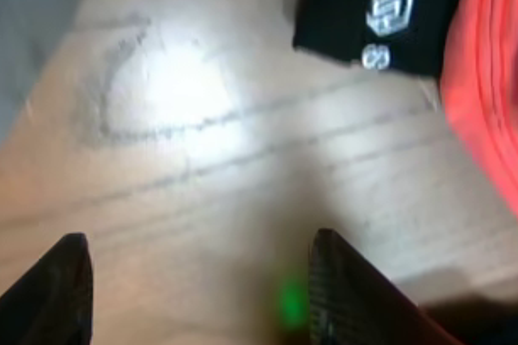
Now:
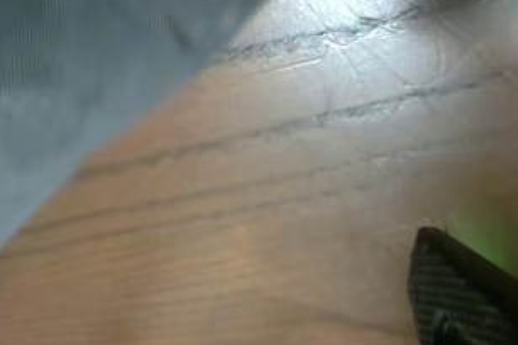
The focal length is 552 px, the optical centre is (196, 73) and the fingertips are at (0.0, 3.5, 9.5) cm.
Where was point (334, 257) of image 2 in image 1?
[191, 277]
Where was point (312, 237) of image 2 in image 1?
[178, 262]
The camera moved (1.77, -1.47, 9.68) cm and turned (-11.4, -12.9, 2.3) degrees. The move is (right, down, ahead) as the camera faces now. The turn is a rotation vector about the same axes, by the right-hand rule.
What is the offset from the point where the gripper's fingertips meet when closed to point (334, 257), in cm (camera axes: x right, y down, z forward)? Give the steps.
Match in image 1: (191, 277)
Lens distortion: small
Without the rotation = (191, 277) rotated by (11.4, 12.9, -2.3) degrees = (320, 160)
Parallax in y = 160 - 257 = -97 px
Pixels from centre = 160 - 73 = 87 px
Depth = (focal length * move down - pixels from centre * move ahead) / parallax = (552 * (-1.47) - 87 * 9.68) / (-97) = (-811.44 - 842.16) / (-97) = -1653.6 / (-97) = 17.0 cm
Right of the camera = (x - centre x) * depth / focal length = (334 - 196) * 17.0 / 552 = 4.2 cm
Down from the camera = (y - centre y) * depth / focal length = (257 - 73) * 17.0 / 552 = 5.7 cm
From the fingertips = (right, down, depth) - fingertips = (4.2, 5.7, 17.0) - (0.0, 3.5, 9.5) = (4.2, 2.2, 7.5) cm
If I closed now, would that point be between the fingertips? no
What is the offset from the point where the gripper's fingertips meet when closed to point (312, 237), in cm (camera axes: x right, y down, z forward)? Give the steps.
Match in image 1: (178, 262)
Lens distortion: small
Without the rotation = (178, 262) rotated by (11.4, 12.9, -2.3) degrees = (307, 146)
Parallax in y = 146 - 237 = -91 px
Pixels from centre = 146 - 73 = 73 px
Depth = (focal length * move down - pixels from centre * move ahead) / parallax = (552 * (-1.47) - 73 * 9.68) / (-91) = (-811.44 - 706.64) / (-91) = -1518.08 / (-91) = 16.7 cm
Right of the camera = (x - centre x) * depth / focal length = (312 - 196) * 16.7 / 552 = 3.5 cm
Down from the camera = (y - centre y) * depth / focal length = (237 - 73) * 16.7 / 552 = 5.0 cm
From the fingertips = (right, down, depth) - fingertips = (3.5, 5.0, 16.7) - (0.0, 3.5, 9.5) = (3.5, 1.5, 7.2) cm
If I closed now, would that point be between the fingertips? no
